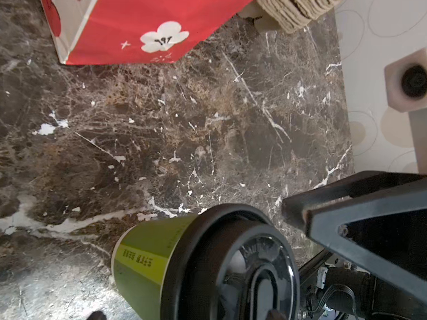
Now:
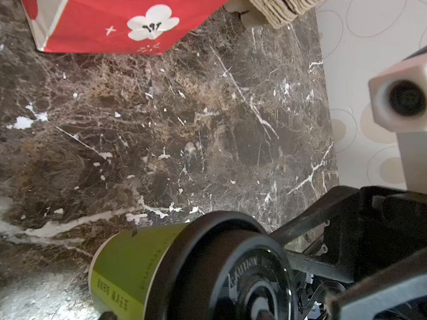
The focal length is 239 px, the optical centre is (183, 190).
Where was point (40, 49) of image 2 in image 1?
[62, 62]
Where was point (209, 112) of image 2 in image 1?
[220, 117]
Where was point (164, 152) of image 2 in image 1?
[175, 155]
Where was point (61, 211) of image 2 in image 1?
[78, 209]
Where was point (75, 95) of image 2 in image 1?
[93, 103]
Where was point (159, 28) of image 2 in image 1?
[170, 41]
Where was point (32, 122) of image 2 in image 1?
[54, 128]
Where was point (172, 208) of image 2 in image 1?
[181, 209]
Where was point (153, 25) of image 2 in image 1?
[164, 39]
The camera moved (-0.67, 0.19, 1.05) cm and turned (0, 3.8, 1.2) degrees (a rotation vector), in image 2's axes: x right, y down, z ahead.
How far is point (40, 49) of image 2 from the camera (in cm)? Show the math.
In image 1: (62, 62)
Lens distortion: small, but non-square pixels can throw off triangulation
Depth ≈ 16.0 cm
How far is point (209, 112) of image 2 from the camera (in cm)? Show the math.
In image 1: (220, 117)
Lens distortion: small, but non-square pixels can throw off triangulation
Depth ≈ 27.3 cm
